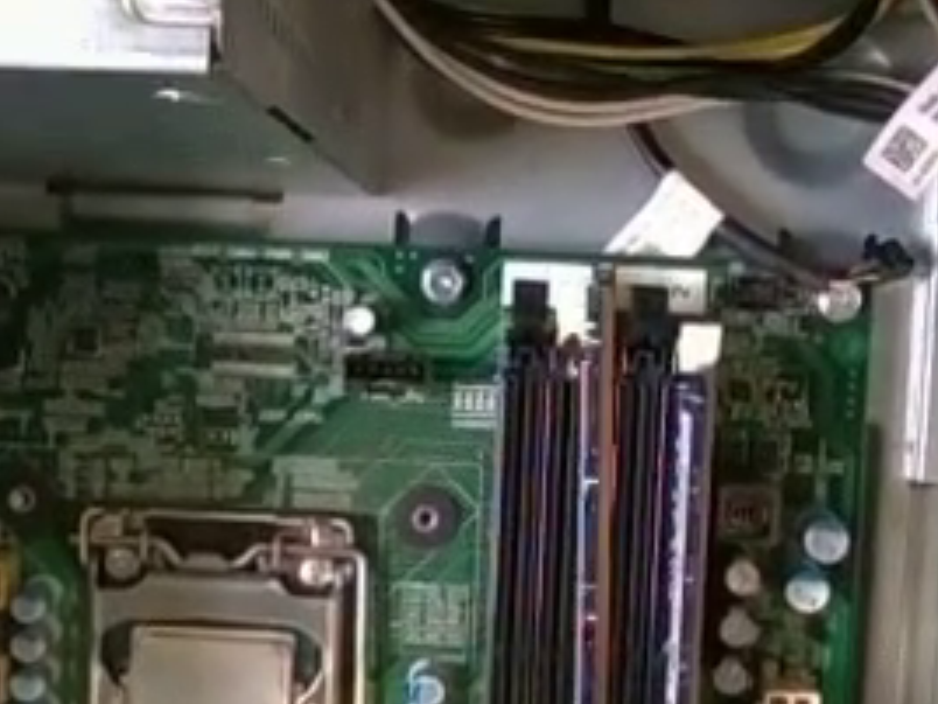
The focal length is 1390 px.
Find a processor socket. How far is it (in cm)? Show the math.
Position in the image: (232, 614)
Opposite edges: (92, 691), (362, 685)
Span in pixels = √((362 - 92)² + (691 - 685)²) = 270 px
Real span ≈ 4.9 cm
Distance = focal length · real span / span in pixels = 1390 · 4.9 / 270 = 25.2 cm
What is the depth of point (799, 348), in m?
0.25
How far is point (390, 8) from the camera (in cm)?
23.5
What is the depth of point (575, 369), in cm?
24.6
